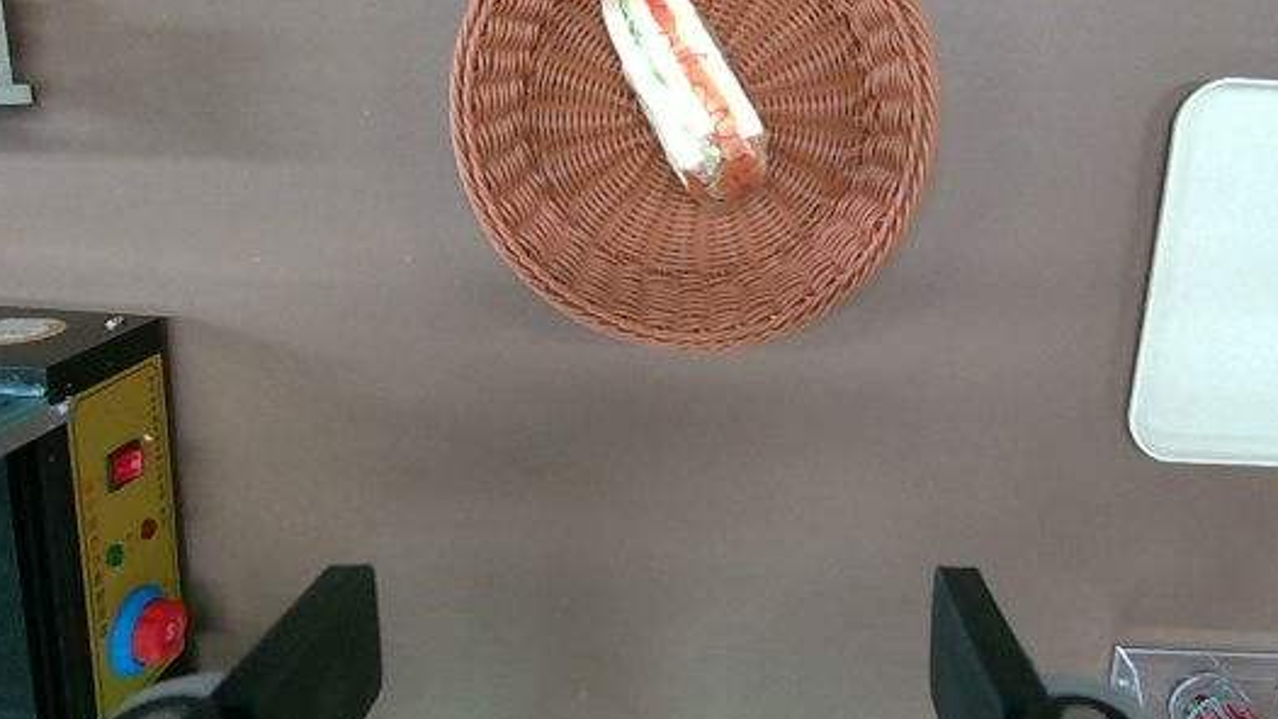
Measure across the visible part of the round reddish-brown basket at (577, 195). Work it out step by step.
Actual size ~ 28.9 cm
Edge pixels: (453, 103), (936, 103)
Size in the image = 936 - 453 = 483 px
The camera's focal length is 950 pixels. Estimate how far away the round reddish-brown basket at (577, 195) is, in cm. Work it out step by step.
Depth = focal length * actual size / size in the image = 950 * 28.9 / 483 = 56.8 cm
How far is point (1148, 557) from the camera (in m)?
0.69
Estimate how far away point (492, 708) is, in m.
0.72
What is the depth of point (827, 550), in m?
0.69
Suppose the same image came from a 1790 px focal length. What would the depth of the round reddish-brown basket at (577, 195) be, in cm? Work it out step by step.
Depth = focal length * actual size / size in the image = 1790 * 28.9 / 483 = 107.1 cm
